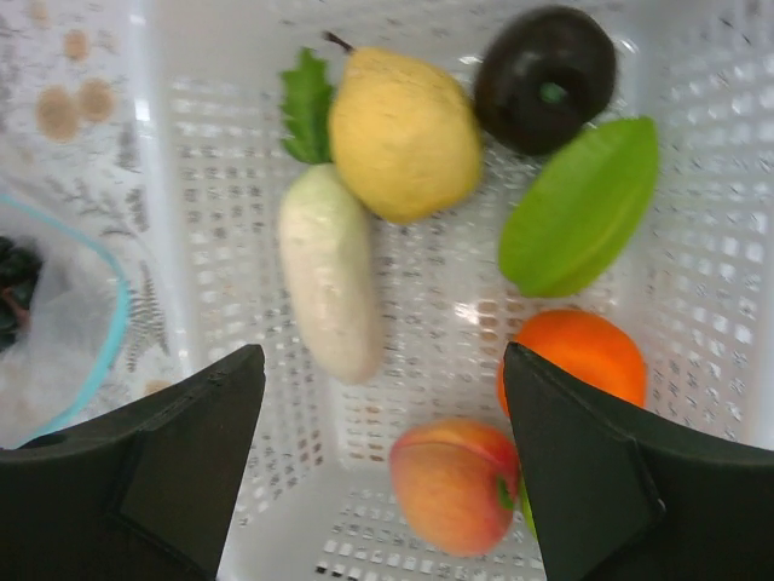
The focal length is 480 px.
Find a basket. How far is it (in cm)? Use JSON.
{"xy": [686, 289], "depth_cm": 21.6}
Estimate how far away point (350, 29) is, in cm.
24.8
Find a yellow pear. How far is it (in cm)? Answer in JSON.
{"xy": [406, 154], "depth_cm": 20.8}
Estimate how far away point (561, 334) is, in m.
0.231
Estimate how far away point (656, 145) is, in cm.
21.2
